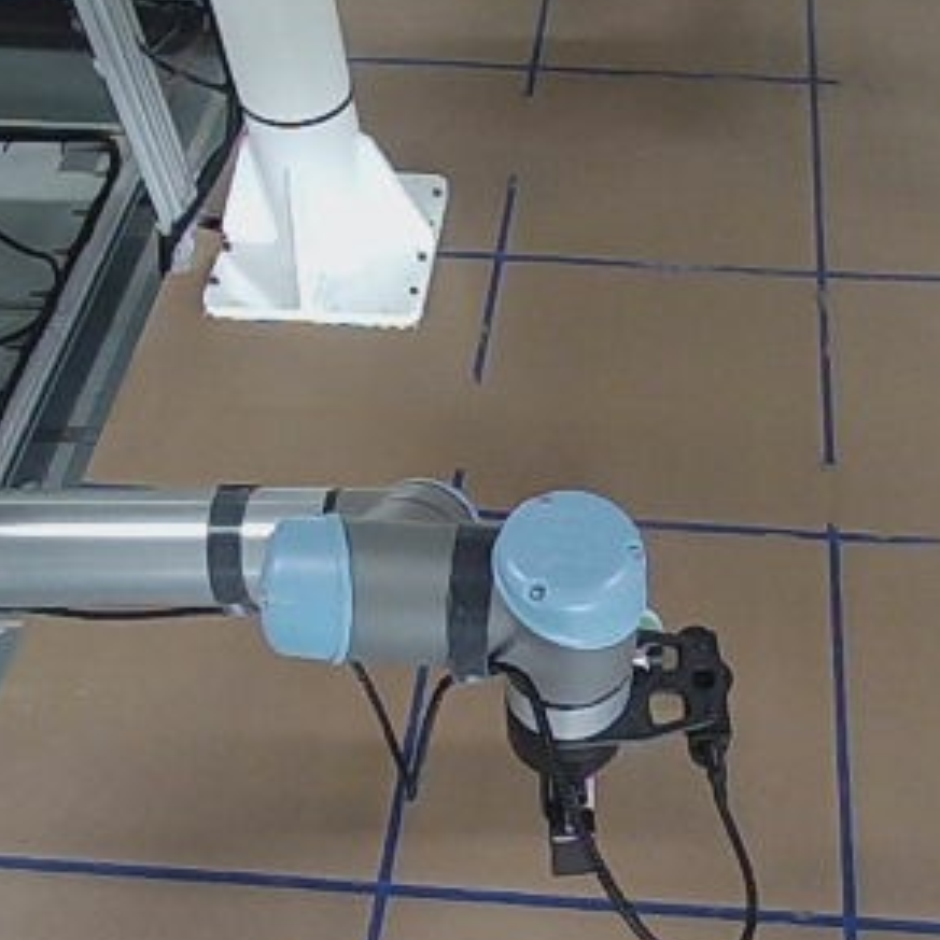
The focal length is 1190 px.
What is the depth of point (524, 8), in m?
1.806
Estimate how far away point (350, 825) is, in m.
1.059
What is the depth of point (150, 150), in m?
1.348
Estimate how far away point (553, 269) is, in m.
1.472
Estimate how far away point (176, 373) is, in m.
1.368
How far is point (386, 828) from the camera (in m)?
1.057
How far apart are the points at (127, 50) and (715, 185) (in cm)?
72.1
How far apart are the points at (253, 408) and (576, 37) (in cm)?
81.7
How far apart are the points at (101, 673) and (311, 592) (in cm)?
66.0
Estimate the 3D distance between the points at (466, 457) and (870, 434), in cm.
44.6
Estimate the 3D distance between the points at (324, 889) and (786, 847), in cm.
40.2
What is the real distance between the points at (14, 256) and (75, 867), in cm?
193.6
